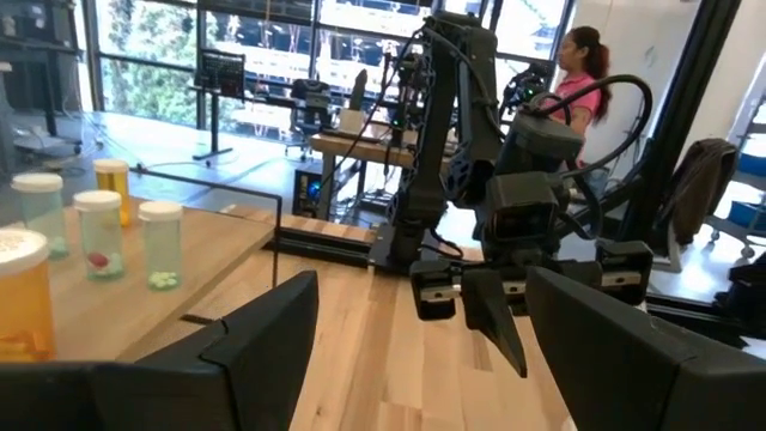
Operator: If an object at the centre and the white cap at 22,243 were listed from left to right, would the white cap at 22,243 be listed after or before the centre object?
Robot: before
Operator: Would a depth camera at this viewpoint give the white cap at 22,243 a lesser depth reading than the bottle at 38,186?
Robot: yes
